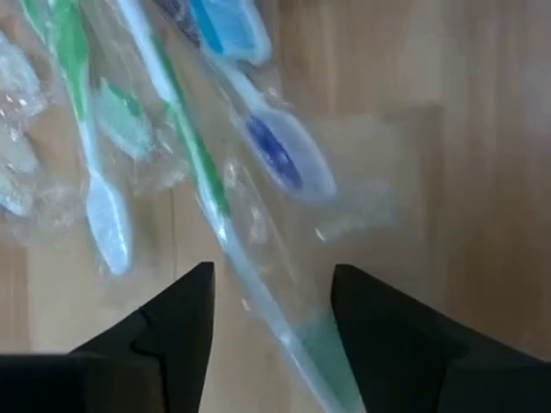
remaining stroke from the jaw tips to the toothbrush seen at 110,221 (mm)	34
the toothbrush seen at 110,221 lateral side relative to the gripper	left
